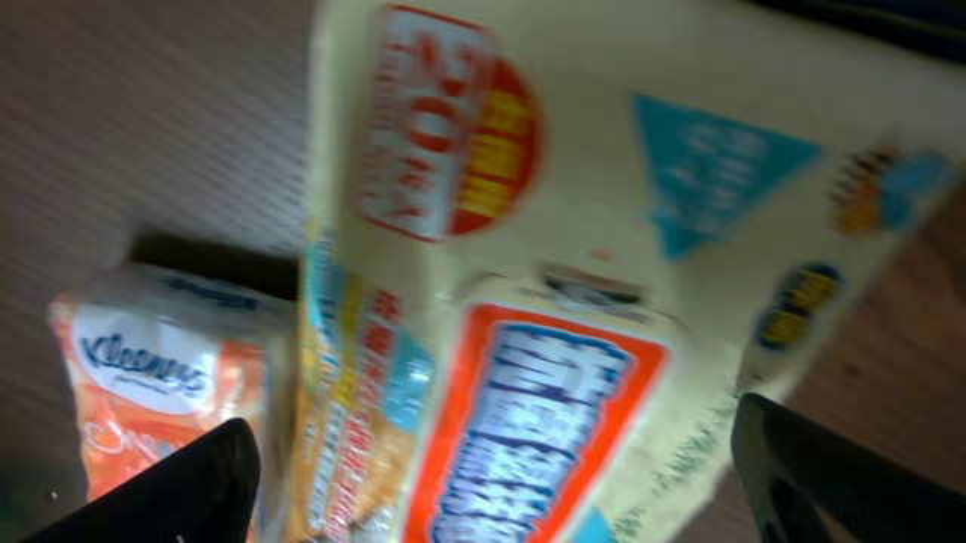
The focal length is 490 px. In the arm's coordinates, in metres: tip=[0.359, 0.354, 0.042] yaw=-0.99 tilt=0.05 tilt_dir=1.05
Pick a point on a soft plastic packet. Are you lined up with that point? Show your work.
Soft plastic packet: pixel (628, 178)
Where the gripper would land: (479, 412)
Gap right in the image ≈ 0.025 m
Gap up in the image ≈ 0.051 m
Image right, in the arm's axes = (cos(yaw), sin(yaw)) = (cos(-0.99), sin(-0.99)) = (0.549, -0.836)
Image up, in the arm's axes = (-sin(yaw), cos(yaw)) = (0.836, 0.549)
Move = gap right * image right + gap up * image up = 0.025 * (0.549, -0.836) + 0.051 * (0.836, 0.549) = (0.056, 0.007) m
Goal = tip + move = (0.359, 0.354) + (0.056, 0.007) = (0.415, 0.361) m
Length of the move = sqrt(0.056^2 + 0.007^2) = 0.056 m
Lined up (within 0.02 m)? 0.056 >= 0.02, so no
